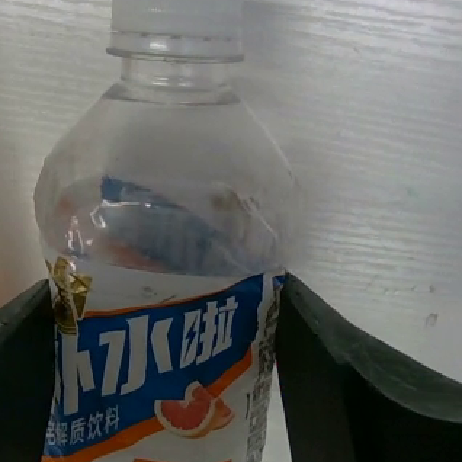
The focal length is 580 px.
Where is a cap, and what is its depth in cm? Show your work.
Pixel: (167, 13)
Opposite edges: (111, 10), (240, 18)
Size in the image = √((240 - 111)² + (18 - 10)²) = 129 px
Real size ≈ 3.1 cm
Depth = focal length · real size / size in the image = 580 · 3.1 / 129 = 13.9 cm
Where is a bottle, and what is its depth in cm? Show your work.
Pixel: (164, 195)
Opposite edges: (47, 265), (285, 265)
Size in the image = 285 - 47 = 238 px
Real size ≈ 5.5 cm
Depth = focal length · real size / size in the image = 580 · 5.5 / 238 = 13.4 cm
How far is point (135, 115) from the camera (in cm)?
13.4
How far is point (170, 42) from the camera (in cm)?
13.1
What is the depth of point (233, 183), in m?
0.130
